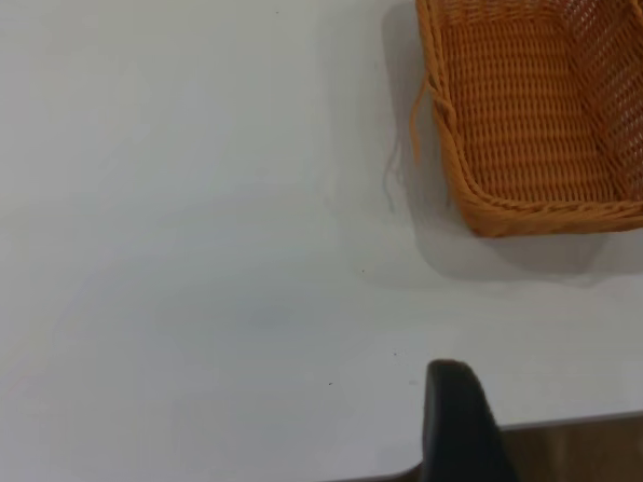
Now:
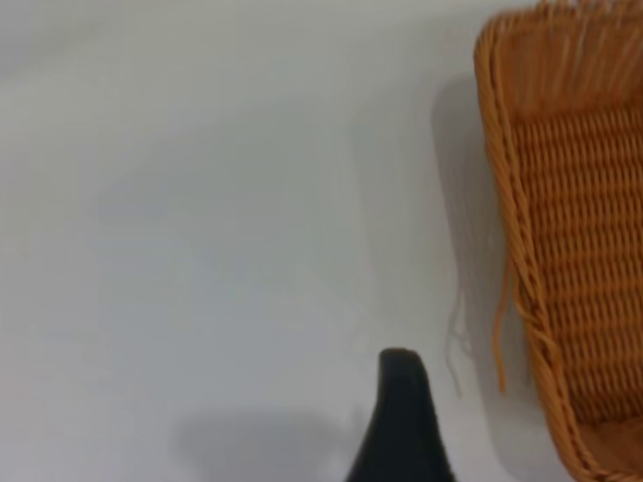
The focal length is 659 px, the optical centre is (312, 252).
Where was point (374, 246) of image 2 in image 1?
[329, 109]
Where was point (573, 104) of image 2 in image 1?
[489, 15]
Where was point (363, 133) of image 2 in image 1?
[324, 34]
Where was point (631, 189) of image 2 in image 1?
[533, 73]
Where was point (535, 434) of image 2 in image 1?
[453, 238]
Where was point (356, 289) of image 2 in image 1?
[313, 137]
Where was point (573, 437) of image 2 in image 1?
[467, 181]
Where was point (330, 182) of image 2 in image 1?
[296, 66]
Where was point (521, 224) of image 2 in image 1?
[436, 53]
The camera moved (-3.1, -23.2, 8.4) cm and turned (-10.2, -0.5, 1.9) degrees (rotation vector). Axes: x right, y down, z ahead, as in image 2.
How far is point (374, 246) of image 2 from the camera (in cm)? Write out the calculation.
Match in image 1: (329, 109)
Lens distortion: small
Without the rotation = (329, 109) rotated by (10.2, 0.5, -1.9) degrees = (329, -21)
Disparity in y = -21 - 246 = -267 px
Pixels from centre = -21 - 252 = -273 px
Depth = (focal length * move down - pixels from centre * move ahead) / disparity = (659 * (-23.2) - (-273) * 8.4) / (-267) = (-15288.8 - (-2293.2)) / (-267) = -12995.6 / (-267) = 48.7 cm
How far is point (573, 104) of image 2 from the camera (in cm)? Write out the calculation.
Match in image 1: (489, 15)
Lens distortion: small
Without the rotation = (489, 15) rotated by (10.2, 0.5, -1.9) degrees = (500, -136)
Disparity in y = -136 - 104 = -240 px
Pixels from centre = -136 - 252 = -388 px
Depth = (focal length * move down - pixels from centre * move ahead) / disparity = (659 * (-23.2) - (-388) * 8.4) / (-240) = (-15288.8 - (-3259.2)) / (-240) = -12029.6 / (-240) = 50.1 cm
